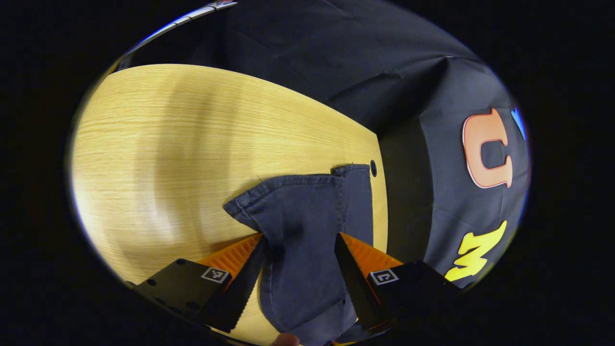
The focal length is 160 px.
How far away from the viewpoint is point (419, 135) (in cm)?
42.4

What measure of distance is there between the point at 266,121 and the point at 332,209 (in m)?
0.18

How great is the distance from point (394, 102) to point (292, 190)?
1.673 feet

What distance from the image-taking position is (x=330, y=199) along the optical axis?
244 millimetres

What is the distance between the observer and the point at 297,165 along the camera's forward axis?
8.29 inches

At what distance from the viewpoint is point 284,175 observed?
0.19 m

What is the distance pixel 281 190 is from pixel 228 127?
99 mm

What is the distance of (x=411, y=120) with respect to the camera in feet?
1.42

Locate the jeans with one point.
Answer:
(307,226)

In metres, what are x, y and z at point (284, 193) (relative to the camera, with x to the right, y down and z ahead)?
(-0.025, 0.023, 0.177)

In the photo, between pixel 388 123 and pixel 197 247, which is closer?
pixel 197 247

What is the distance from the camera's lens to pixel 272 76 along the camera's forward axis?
431 millimetres

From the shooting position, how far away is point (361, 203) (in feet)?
1.10

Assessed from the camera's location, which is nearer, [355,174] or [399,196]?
[355,174]

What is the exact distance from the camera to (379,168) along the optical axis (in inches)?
20.51

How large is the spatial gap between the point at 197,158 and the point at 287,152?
0.12 metres

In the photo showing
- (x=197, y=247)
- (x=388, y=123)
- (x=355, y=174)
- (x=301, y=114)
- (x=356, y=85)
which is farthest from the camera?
(x=388, y=123)

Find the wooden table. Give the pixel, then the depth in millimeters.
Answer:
(192, 144), 112 millimeters

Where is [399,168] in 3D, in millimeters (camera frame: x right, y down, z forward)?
(356, -32, 511)
